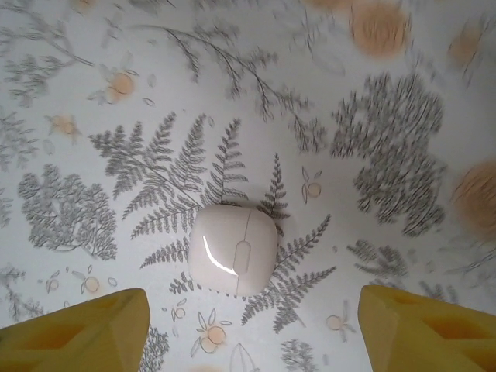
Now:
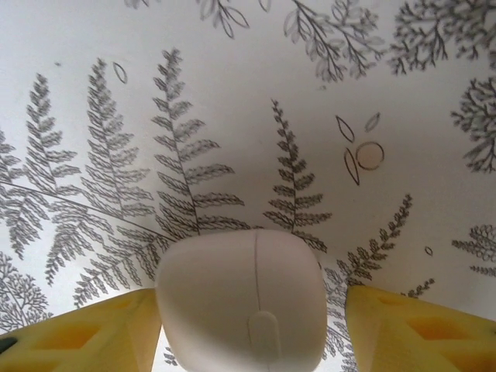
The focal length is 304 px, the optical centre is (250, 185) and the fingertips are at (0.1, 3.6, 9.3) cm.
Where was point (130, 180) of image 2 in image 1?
[195, 172]
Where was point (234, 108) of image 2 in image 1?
[257, 151]
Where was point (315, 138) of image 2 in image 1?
[290, 175]
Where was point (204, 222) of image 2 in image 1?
[224, 203]
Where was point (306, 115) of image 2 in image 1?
[289, 164]
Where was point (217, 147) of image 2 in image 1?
[243, 167]
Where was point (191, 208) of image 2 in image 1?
[221, 194]
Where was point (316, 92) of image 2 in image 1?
[296, 154]
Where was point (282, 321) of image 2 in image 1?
[253, 251]
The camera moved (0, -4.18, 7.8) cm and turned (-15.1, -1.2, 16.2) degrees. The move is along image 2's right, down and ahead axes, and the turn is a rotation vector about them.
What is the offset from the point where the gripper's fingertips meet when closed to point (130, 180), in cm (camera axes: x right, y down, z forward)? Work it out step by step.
In image 1: (195, 172)
Lens distortion: small
With the camera's turn undone = (195, 172) rotated by (15.1, 1.2, -16.2) degrees = (186, 106)
Shift in y = 106 - 180 = -74 px
Pixels from centre = 106 - 185 = -79 px
Depth = (focal length × move down - pixels from centre × move ahead) / shift = (304 × (-4.18) - (-79) × 7.8) / (-74) = (-1270.72 - (-616.2)) / (-74) = -654.52 / (-74) = 8.8 cm
Right of the camera = (x - centre x) × depth / focal length = (130 - 250) × 8.8 / 304 = -3.5 cm
Down from the camera = (y - centre y) × depth / focal length = (180 - 185) × 8.8 / 304 = -0.1 cm
From the fingertips = (right, down, depth) - fingertips = (-3.5, -0.1, 8.8) - (0.1, 3.6, 9.3) = (-3.6, -3.7, -0.5) cm
If I closed now, would that point be between the fingertips? no
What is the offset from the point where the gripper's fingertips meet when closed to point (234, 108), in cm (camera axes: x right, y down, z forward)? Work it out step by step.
In image 1: (257, 151)
Lens distortion: small
With the camera's turn undone = (257, 151) rotated by (15.1, 1.2, -16.2) degrees = (242, 65)
Shift in y = 65 - 108 = -43 px
Pixels from centre = 65 - 185 = -120 px
Depth = (focal length × move down - pixels from centre × move ahead) / shift = (304 × (-4.18) - (-120) × 7.8) / (-43) = (-1270.72 - (-936)) / (-43) = -334.72 / (-43) = 7.8 cm
Right of the camera = (x - centre x) × depth / focal length = (234 - 250) × 7.8 / 304 = -0.4 cm
Down from the camera = (y - centre y) × depth / focal length = (108 - 185) × 7.8 / 304 = -2.0 cm
From the fingertips = (right, down, depth) - fingertips = (-0.4, -2.0, 7.8) - (0.1, 3.6, 9.3) = (-0.5, -5.6, -1.5) cm
If I closed now, would that point be between the fingertips? no
